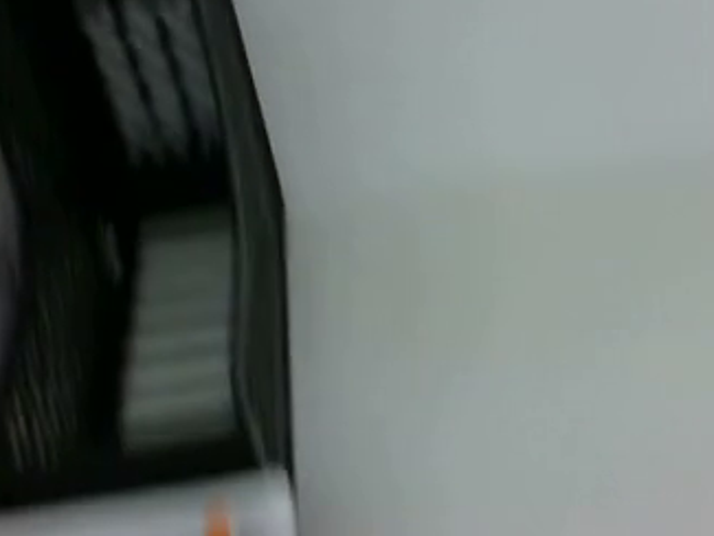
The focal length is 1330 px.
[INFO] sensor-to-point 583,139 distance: 65.8 centimeters
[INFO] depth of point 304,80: 64.4 centimeters
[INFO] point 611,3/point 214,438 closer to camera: point 214,438
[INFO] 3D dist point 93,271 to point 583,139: 24.6 centimeters
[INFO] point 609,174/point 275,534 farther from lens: point 609,174
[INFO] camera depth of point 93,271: 60.4 centimeters
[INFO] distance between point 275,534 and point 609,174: 29.7 centimeters
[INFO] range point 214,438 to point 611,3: 30.3 centimeters
